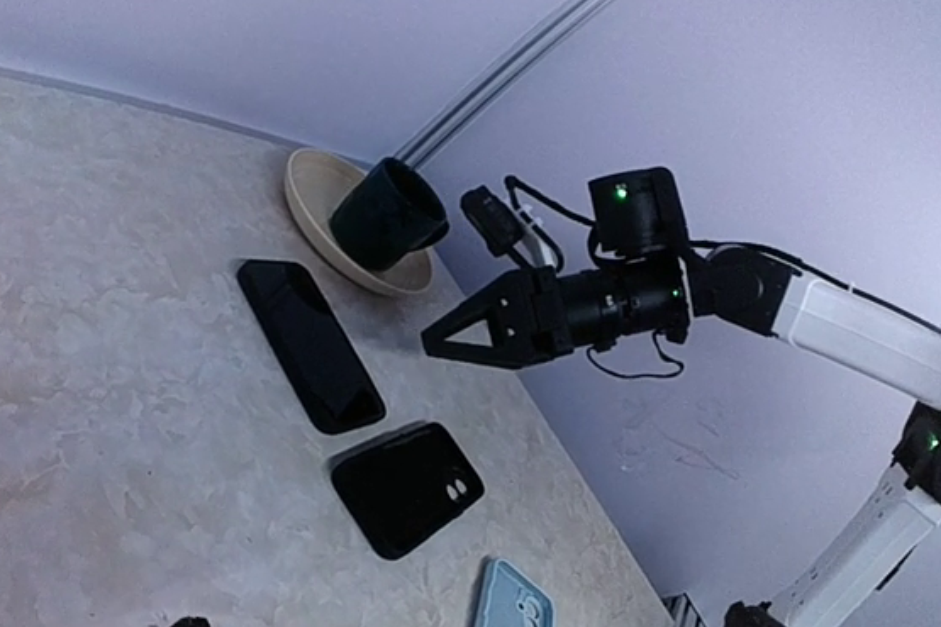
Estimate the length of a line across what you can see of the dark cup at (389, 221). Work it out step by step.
True size ≈ 8.3 cm
Edge pixels: (356, 188), (416, 247)
Apparent size = √((416 − 356)² + (247 − 188)²) = 84 px
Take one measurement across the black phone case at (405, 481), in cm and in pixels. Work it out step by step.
True size ≈ 7.6 cm
Edge pixels: (381, 444), (437, 529)
Apparent size = √((437 − 381)² + (529 − 444)²) = 102 px
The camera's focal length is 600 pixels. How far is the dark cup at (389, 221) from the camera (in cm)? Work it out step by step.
Depth = focal length × true size / apparent size = 600 × 8.3 / 84 = 59.3 cm
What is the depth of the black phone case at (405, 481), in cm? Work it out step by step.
Depth = focal length × true size / apparent size = 600 × 7.6 / 102 = 44.7 cm
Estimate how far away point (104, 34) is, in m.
0.387
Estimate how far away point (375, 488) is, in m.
0.407
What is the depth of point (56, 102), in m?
0.361
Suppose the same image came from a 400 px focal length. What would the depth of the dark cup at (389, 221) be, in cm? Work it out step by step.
Depth = focal length × true size / apparent size = 400 × 8.3 / 84 = 39.5 cm
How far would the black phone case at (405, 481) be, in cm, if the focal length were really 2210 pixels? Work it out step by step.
Depth = focal length × true size / apparent size = 2210 × 7.6 / 102 = 164.7 cm
